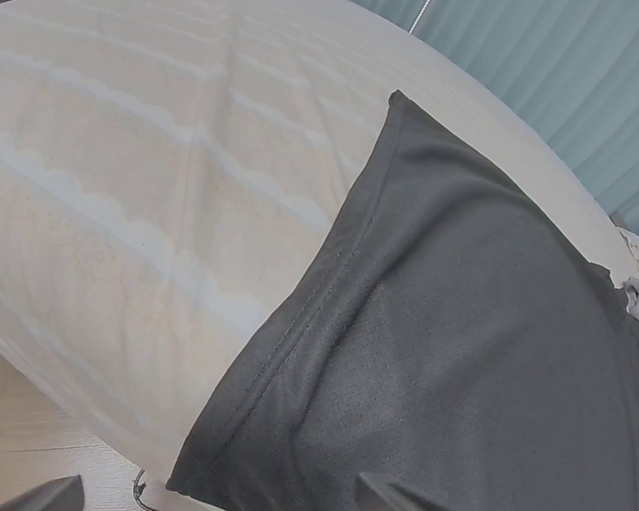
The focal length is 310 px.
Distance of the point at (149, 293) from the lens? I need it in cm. 11.2
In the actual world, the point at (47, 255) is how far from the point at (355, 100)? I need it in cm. 29.5
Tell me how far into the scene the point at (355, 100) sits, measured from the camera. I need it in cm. 30.9
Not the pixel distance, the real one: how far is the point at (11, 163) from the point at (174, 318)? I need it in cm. 12.5
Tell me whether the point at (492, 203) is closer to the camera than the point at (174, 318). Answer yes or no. no
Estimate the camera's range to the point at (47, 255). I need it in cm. 10.4
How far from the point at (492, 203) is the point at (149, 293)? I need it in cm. 31.0
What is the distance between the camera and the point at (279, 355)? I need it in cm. 12.0
